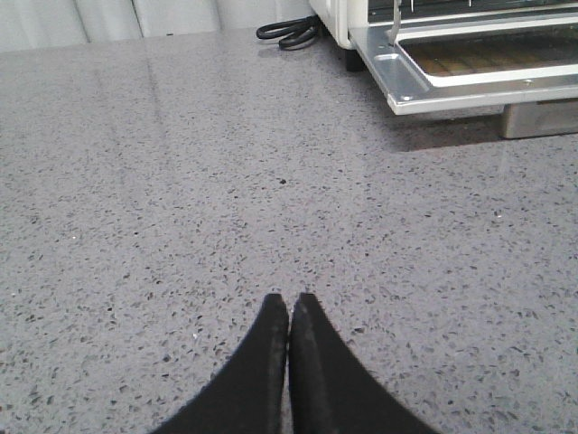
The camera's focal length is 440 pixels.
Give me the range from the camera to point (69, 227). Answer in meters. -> About 0.244 m
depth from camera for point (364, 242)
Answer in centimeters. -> About 21.3 cm
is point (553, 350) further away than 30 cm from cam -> No
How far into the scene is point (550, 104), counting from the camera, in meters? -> About 0.268 m
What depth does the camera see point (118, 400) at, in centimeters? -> About 15.5 cm
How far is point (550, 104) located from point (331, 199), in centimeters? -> About 14.6 cm
